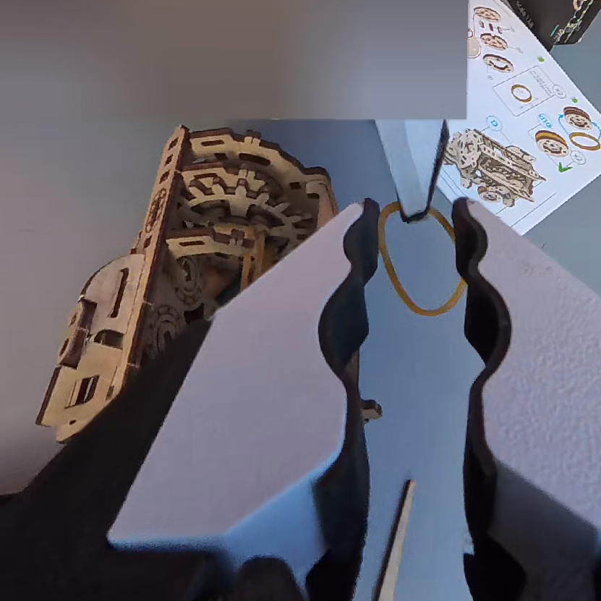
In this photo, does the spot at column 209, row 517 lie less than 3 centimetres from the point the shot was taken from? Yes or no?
No
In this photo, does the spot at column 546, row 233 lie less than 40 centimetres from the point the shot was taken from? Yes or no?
Yes
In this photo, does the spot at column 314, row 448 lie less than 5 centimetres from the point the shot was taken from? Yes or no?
No
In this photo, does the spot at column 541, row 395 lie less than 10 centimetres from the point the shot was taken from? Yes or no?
Yes
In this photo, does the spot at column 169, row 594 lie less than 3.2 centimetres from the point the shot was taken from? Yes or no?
No
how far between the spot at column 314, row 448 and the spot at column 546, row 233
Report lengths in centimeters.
23.6
